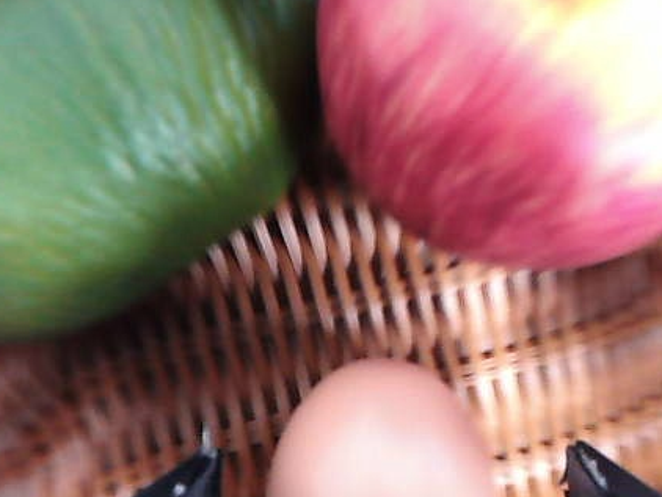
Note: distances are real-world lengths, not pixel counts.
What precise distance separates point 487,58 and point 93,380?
11.0cm

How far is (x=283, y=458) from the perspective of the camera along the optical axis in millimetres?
122

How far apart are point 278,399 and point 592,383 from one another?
6.8 cm

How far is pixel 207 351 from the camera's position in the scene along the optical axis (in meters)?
0.152

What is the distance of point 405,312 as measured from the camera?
0.492 feet

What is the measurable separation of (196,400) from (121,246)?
0.172 ft

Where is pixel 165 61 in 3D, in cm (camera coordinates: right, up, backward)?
(-2.2, 2.5, -10.2)

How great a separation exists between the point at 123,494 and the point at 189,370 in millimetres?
30

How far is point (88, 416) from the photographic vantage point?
153 millimetres

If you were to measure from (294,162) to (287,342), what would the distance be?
0.044m

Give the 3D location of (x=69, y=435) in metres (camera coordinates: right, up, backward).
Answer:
(-0.053, -0.039, -0.151)

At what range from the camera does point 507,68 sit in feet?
0.263

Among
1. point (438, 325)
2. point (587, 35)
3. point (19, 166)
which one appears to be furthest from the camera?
point (438, 325)

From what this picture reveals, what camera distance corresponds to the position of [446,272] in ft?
0.490

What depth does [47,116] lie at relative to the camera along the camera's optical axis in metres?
0.099

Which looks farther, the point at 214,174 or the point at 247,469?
the point at 247,469

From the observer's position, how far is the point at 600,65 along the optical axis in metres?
0.079

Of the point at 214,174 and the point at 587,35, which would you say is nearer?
the point at 587,35

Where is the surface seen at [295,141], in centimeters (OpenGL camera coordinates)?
(-0.6, 1.8, -12.0)

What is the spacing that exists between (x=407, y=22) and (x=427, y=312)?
0.078 m

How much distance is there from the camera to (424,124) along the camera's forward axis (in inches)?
3.39

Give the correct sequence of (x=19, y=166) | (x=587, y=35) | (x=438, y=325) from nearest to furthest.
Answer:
(x=587, y=35) → (x=19, y=166) → (x=438, y=325)

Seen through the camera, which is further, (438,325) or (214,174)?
(438,325)
